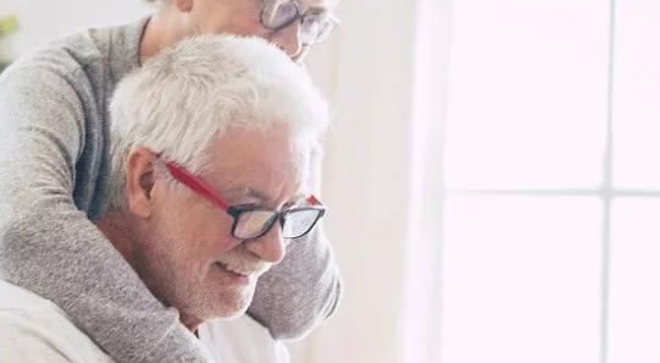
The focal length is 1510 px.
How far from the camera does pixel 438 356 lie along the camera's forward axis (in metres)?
4.17

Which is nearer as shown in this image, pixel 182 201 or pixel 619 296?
pixel 182 201

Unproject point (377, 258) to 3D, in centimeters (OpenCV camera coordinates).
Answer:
(13, 20, 401)

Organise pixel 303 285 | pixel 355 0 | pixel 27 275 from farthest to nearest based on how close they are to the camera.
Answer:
pixel 355 0 → pixel 303 285 → pixel 27 275

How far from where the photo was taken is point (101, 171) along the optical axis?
2184 mm

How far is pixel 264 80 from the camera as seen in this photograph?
175cm

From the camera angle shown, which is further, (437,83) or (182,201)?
(437,83)

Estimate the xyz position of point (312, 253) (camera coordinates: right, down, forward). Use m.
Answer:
(-0.02, 0.10, 2.08)

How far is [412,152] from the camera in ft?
13.3

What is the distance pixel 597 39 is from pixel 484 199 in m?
0.54

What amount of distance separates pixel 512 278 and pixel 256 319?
2.33 m

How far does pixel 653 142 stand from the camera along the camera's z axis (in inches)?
168

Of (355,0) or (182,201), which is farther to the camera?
(355,0)

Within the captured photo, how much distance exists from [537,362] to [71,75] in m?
2.42

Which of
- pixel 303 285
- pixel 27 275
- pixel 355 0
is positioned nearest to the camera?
pixel 27 275

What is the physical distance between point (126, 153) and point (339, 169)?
2.29 m

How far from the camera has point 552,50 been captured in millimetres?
4292

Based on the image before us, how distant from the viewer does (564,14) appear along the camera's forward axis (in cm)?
429

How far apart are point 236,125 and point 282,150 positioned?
0.06 metres

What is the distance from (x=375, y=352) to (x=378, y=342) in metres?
0.03

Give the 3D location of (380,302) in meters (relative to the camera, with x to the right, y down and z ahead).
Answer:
(0.13, 0.32, 4.00)

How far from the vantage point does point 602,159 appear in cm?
426

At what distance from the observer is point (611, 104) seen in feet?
14.0
